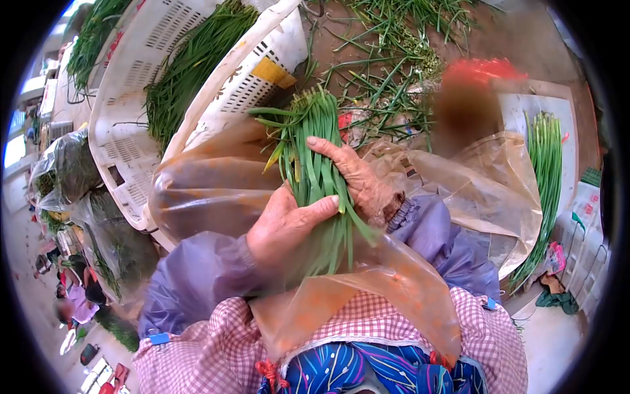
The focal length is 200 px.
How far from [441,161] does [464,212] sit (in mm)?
113

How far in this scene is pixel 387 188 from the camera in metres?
0.253

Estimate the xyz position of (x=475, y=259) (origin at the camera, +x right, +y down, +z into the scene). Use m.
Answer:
(0.237, 0.087, 0.205)

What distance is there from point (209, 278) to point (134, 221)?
408 millimetres

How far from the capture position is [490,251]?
0.221 m

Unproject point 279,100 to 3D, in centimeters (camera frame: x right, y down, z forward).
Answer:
(-9.4, -31.4, 58.0)

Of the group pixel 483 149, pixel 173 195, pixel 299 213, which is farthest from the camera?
pixel 483 149

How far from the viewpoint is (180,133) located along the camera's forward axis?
282 mm

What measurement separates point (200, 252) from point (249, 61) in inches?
13.09

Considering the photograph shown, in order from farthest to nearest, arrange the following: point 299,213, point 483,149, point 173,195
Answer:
1. point 483,149
2. point 173,195
3. point 299,213

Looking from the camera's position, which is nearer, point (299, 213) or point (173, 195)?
point (299, 213)

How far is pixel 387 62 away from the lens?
49.0 centimetres

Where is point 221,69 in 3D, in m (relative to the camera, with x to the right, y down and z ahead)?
(-0.137, -0.202, 0.243)

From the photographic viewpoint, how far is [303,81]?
54.7 cm

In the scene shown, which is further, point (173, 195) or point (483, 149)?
point (483, 149)

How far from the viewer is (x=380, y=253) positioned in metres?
0.251

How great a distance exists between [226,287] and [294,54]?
0.525m

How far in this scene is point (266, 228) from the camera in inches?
7.93

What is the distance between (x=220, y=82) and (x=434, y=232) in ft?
1.263

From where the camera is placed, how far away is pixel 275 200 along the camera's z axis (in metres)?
0.224

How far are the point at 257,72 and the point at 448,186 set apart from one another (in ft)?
1.499

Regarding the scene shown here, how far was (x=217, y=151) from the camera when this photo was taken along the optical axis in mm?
350
